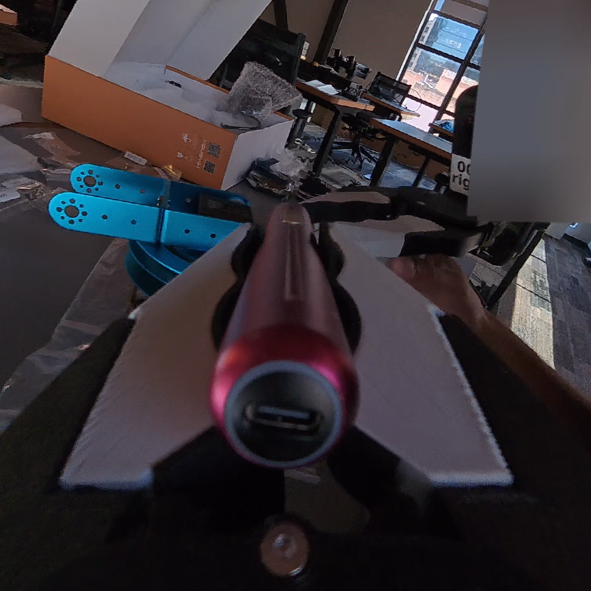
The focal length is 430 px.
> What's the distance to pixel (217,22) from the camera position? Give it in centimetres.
Roughly 78.6 centimetres.
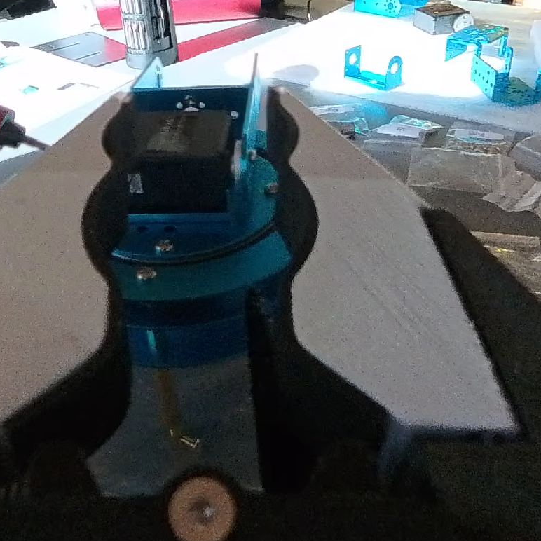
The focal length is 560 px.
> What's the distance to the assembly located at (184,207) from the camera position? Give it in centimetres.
Roughly 19.3 centimetres.
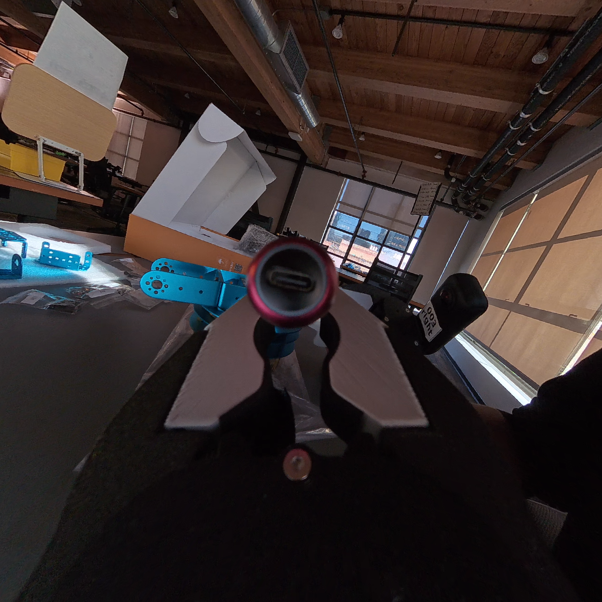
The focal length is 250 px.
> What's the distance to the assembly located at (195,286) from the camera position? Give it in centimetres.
Roughly 22.8 centimetres.
